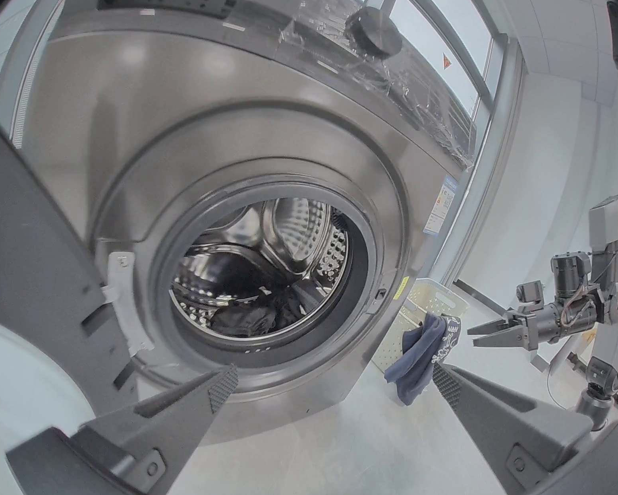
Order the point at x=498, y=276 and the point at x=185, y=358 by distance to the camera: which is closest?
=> the point at x=185, y=358
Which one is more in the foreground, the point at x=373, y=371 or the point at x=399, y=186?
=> the point at x=399, y=186
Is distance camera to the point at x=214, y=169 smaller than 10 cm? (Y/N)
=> N
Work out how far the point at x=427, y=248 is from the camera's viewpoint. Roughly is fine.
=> roughly 37 cm
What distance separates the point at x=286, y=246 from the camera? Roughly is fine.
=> roughly 59 cm
